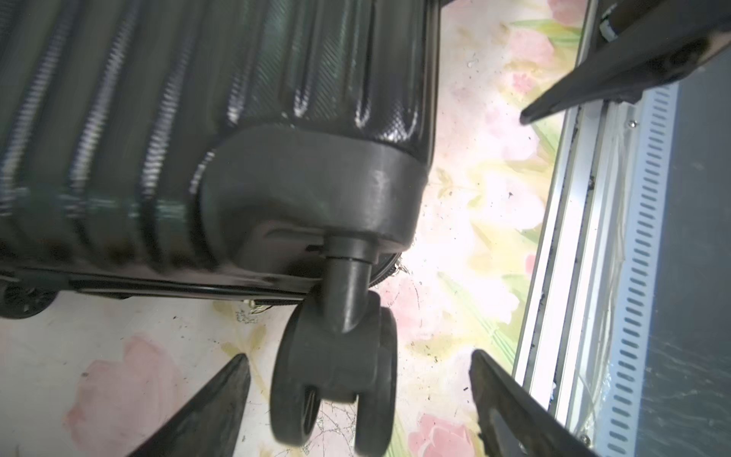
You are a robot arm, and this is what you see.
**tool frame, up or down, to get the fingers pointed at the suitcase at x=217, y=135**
up

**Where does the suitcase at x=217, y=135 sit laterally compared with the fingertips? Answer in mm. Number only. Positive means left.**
+45

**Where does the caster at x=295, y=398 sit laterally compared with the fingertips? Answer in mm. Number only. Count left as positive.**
+20

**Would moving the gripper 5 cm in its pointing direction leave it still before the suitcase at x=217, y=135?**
Nope

